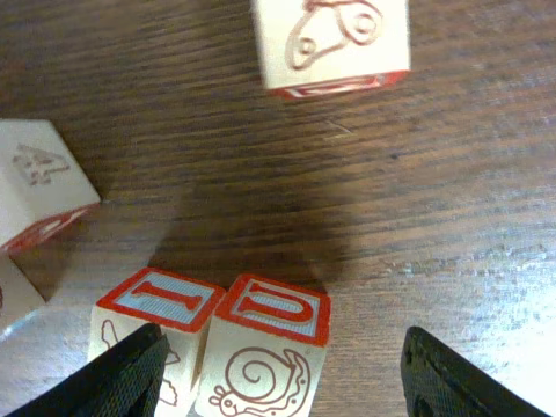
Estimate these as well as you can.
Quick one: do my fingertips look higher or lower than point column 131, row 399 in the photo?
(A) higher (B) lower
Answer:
A
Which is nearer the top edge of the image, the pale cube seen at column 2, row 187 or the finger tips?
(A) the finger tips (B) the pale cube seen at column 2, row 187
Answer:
B
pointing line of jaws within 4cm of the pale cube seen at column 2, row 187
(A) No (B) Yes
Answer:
A
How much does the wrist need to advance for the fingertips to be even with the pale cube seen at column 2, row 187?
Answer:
1.6cm
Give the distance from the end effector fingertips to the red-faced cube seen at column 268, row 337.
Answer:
0.5cm
